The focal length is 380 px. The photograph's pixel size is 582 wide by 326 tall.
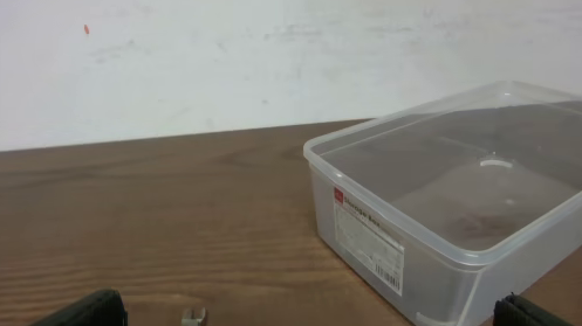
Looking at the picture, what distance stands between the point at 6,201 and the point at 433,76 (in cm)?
61.2

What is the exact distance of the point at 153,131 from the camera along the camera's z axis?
60.5cm

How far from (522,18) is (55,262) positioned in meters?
0.69

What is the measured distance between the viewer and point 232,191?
462 millimetres

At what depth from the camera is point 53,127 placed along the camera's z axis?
23.29 inches

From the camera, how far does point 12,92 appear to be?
564 mm

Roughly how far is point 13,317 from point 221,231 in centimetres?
18.3

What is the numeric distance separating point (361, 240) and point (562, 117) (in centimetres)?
28.7

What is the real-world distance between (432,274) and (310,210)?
199mm

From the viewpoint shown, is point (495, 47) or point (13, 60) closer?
point (13, 60)

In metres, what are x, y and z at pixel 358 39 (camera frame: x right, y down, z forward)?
(0.100, -0.181, 0.559)

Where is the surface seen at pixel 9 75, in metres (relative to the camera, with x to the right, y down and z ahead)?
(-0.392, -0.122, 0.553)

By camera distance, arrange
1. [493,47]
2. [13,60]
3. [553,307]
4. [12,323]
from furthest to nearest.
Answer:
[493,47], [13,60], [12,323], [553,307]

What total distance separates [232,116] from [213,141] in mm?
51

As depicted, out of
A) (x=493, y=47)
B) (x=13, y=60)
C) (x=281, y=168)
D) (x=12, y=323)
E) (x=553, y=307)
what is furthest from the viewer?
(x=493, y=47)

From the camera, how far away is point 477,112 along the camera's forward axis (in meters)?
0.43

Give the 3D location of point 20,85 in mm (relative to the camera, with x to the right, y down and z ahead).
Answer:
(-383, -109, 561)

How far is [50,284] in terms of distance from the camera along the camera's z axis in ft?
1.12

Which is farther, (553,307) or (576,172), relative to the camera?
(576,172)

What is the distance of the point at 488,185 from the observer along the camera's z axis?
0.43 metres

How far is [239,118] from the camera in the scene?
604 millimetres

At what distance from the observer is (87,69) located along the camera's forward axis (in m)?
0.56

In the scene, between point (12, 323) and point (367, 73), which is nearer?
point (12, 323)
